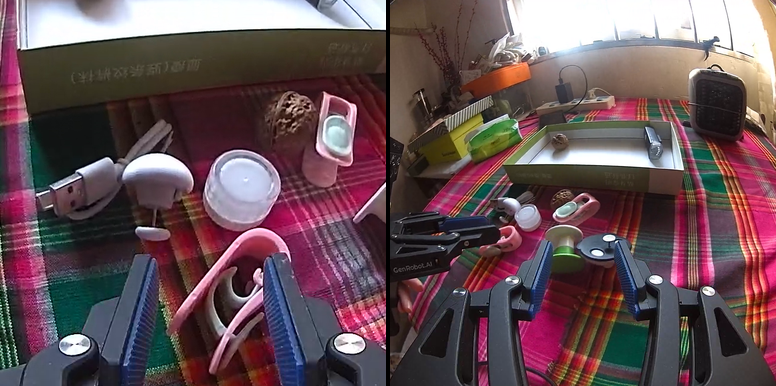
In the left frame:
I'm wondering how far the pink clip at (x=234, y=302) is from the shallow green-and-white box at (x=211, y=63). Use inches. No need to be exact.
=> 4
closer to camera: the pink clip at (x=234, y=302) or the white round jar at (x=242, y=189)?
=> pink clip
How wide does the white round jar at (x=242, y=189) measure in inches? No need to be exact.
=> 1
